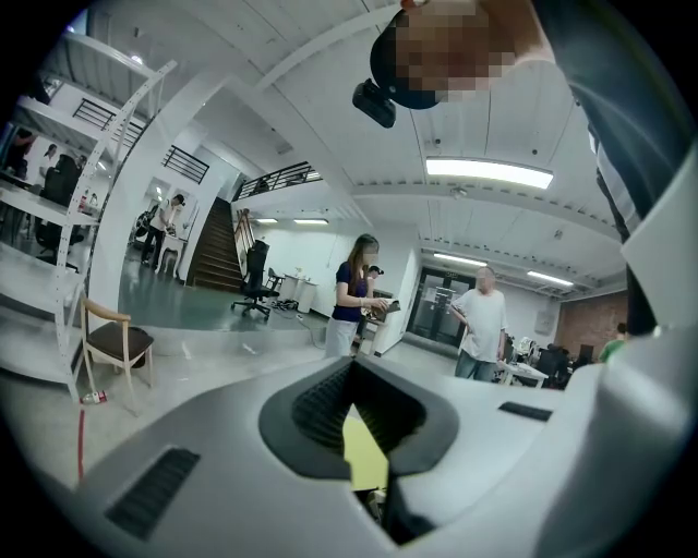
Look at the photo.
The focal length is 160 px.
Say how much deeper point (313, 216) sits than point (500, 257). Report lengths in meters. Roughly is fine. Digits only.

1.4

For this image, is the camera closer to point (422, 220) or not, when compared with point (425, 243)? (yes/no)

yes

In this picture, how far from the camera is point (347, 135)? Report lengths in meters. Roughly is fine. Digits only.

1.5

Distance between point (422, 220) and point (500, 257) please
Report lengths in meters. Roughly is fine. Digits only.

2.0

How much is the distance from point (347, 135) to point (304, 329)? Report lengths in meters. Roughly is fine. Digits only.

2.7

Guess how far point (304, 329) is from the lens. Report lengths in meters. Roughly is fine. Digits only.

2.5

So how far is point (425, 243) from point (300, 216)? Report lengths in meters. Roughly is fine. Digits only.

3.4

